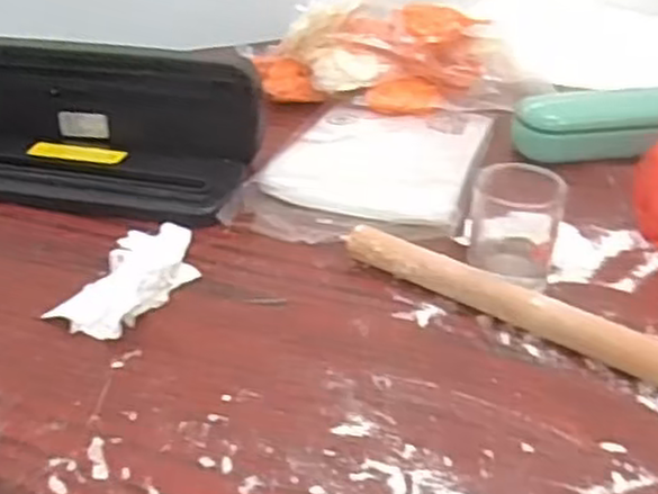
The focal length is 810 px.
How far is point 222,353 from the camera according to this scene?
0.553m

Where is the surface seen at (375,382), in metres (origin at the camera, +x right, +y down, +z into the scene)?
(0.029, 0.086, 0.533)

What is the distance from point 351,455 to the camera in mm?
480

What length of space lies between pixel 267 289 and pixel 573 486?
0.256 meters

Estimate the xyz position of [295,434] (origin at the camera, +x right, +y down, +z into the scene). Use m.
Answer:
(-0.021, 0.111, 0.492)

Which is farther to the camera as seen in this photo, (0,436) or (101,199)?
(101,199)

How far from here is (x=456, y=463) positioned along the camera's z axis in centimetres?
47.7

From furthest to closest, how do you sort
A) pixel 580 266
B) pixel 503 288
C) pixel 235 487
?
1. pixel 580 266
2. pixel 503 288
3. pixel 235 487

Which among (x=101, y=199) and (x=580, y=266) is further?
(x=101, y=199)

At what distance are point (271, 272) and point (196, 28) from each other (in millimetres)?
1296

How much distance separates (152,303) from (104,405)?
104mm

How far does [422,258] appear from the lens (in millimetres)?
611

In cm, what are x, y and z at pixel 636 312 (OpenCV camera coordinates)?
(22.1, 4.6, 60.5)

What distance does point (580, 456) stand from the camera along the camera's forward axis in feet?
1.586

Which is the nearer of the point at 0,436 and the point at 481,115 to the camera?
the point at 0,436

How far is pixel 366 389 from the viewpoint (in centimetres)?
52.7

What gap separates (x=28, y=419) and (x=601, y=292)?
1.372ft

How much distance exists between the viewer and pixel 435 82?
0.924 m

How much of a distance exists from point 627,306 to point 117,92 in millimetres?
497

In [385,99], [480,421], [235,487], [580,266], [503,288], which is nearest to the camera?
[235,487]

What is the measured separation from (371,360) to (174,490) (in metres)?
0.161

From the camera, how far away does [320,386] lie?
1.730 ft

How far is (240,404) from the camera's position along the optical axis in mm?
512
